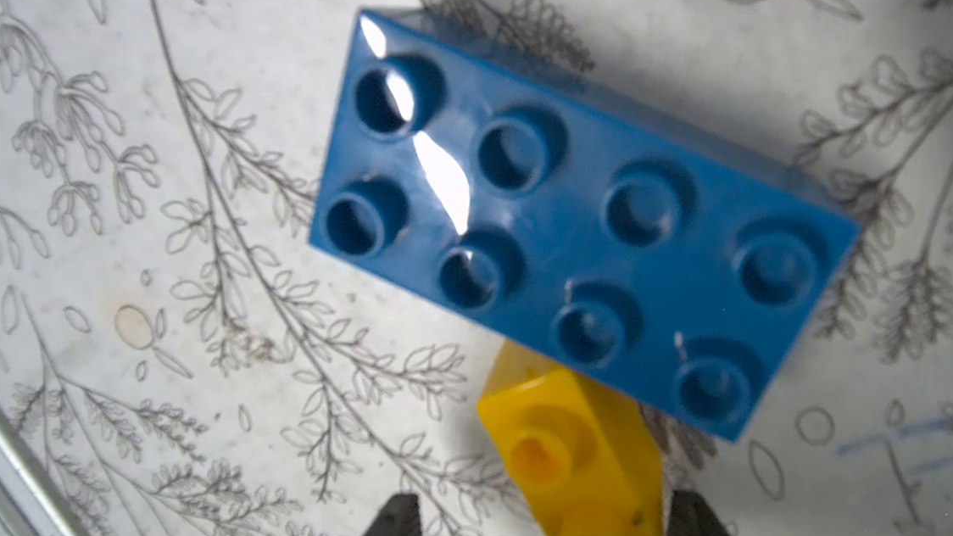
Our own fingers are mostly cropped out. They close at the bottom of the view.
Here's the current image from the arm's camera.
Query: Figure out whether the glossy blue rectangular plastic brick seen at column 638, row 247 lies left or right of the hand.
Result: right
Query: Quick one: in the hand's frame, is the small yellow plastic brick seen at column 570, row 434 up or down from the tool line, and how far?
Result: up: 1.0 inches
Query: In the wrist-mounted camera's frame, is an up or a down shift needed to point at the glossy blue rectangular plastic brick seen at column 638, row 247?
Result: up
